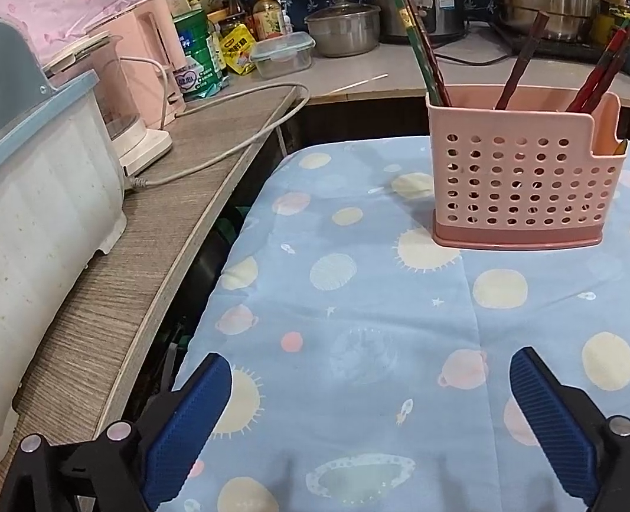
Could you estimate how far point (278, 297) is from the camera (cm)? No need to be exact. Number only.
35

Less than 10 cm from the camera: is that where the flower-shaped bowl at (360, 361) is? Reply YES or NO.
not visible

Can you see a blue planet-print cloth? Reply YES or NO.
YES

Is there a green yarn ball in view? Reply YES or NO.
NO

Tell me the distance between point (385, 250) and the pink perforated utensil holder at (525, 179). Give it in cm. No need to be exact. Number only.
15

